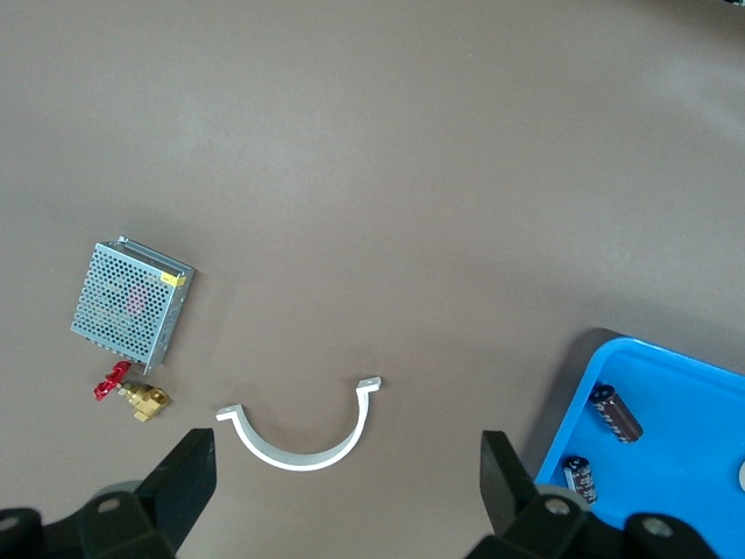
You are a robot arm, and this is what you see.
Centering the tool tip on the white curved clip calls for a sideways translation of 4 inches left.
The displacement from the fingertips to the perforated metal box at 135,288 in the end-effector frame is 10 inches left, 1 inch up and 13 inches forward.
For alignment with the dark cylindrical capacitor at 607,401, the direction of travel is right.
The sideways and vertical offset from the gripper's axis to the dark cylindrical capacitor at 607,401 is 10 inches right and 4 inches down.
